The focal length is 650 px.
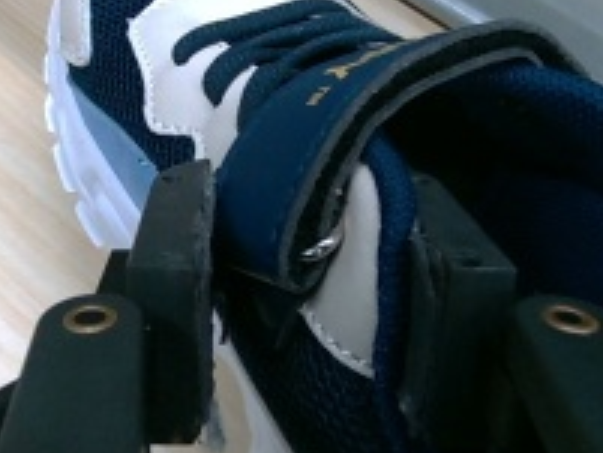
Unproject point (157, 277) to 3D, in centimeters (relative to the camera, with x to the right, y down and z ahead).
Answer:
(-1.7, 0.6, 7.4)

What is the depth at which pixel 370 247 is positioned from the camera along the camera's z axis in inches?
3.45

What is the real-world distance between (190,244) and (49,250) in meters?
0.12

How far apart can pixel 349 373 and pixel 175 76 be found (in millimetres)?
76

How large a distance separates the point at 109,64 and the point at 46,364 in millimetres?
105

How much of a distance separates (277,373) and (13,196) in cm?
13.2

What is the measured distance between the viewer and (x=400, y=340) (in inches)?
3.37

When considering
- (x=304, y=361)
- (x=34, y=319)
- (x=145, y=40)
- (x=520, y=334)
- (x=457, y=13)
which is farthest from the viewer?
(x=457, y=13)

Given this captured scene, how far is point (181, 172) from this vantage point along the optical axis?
0.324ft

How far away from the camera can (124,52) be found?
148 millimetres

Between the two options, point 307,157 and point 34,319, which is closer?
point 307,157

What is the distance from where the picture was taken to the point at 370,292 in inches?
3.45

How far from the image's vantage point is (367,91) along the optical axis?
0.09 meters

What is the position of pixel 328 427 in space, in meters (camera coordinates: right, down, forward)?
(0.003, 0.027, 0.090)

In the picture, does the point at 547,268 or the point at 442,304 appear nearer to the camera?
the point at 442,304

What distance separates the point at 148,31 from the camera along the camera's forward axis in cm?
14.5

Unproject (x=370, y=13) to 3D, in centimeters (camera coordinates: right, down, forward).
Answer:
(2.4, -7.6, 23.0)

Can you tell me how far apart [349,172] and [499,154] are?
3.7cm

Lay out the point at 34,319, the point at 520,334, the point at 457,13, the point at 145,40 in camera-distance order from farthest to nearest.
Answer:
1. the point at 457,13
2. the point at 34,319
3. the point at 145,40
4. the point at 520,334

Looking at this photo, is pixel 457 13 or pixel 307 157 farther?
pixel 457 13

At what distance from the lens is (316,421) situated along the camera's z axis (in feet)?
0.30

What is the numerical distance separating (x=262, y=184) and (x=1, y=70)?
15.5 cm

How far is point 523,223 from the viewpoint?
0.11m
